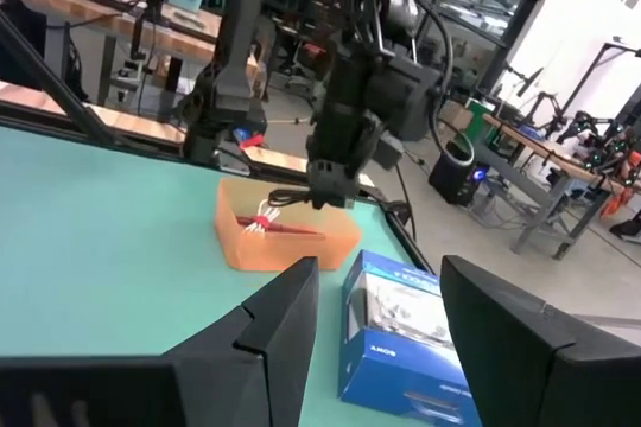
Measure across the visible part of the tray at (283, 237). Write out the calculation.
Actual size ≈ 19.1 cm
Opposite edges: (215, 222), (361, 236)
Size in the image = √((361 - 215)² + (236 - 222)²) = 147 px
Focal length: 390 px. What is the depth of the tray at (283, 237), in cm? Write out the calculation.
Distance from the camera = focal length · actual size / size in the image = 390 · 19.1 / 147 = 50.7 cm
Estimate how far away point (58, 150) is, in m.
0.530
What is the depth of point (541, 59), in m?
4.481
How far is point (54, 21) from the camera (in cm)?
125.3
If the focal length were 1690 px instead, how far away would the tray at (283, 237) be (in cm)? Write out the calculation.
Distance from the camera = focal length · actual size / size in the image = 1690 · 19.1 / 147 = 219.6 cm
